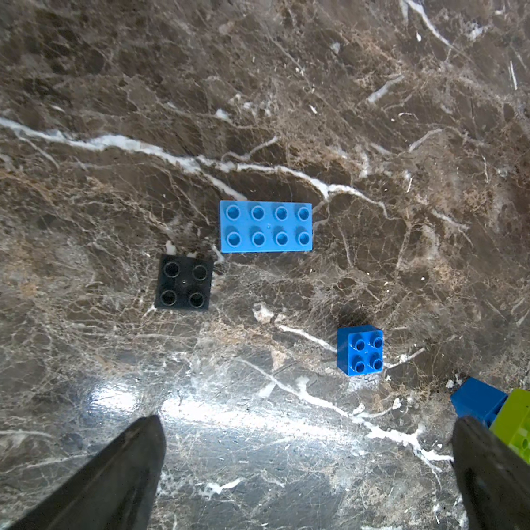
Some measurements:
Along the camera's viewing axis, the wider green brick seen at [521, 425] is 238 millimetres out.
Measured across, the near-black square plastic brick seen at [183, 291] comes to 31 millimetres.
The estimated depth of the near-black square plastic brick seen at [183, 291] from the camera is 186 millimetres.
